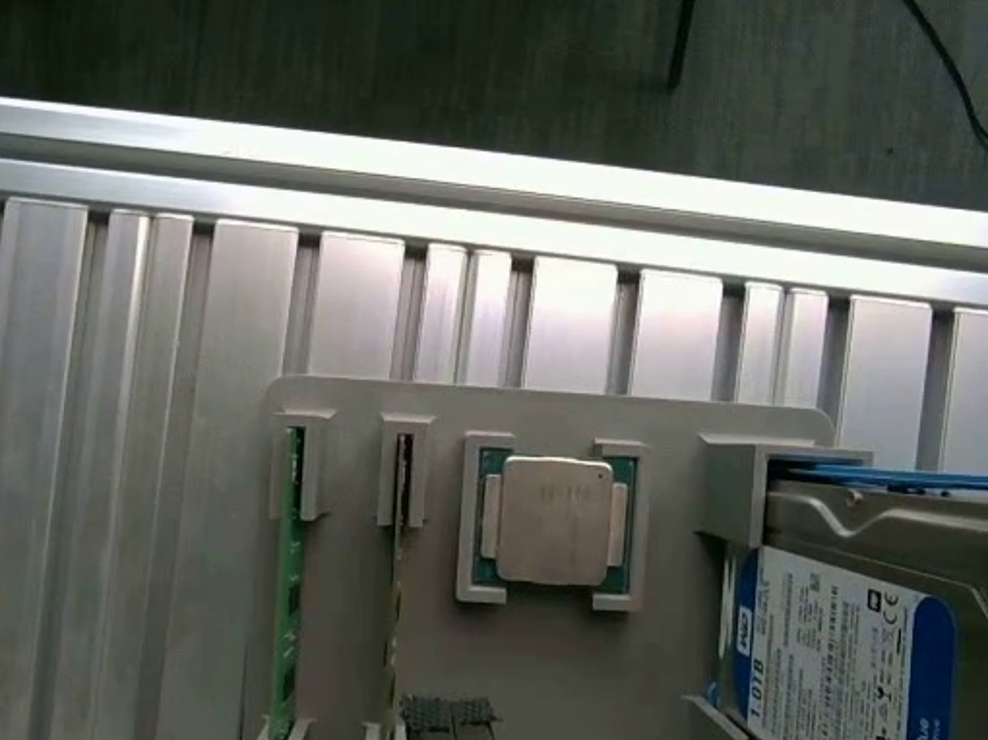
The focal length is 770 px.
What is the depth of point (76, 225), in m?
0.282
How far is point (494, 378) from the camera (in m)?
0.282
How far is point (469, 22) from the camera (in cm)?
113.6
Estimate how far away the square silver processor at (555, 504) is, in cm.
26.3
